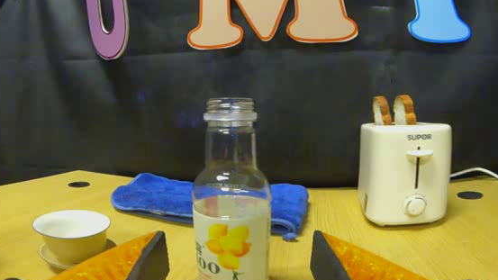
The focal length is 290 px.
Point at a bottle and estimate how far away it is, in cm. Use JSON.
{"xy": [231, 185], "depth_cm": 22.6}
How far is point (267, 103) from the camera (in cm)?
67.3
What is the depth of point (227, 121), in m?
0.23
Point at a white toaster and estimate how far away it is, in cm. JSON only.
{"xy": [403, 166], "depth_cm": 39.0}
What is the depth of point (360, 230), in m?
0.41
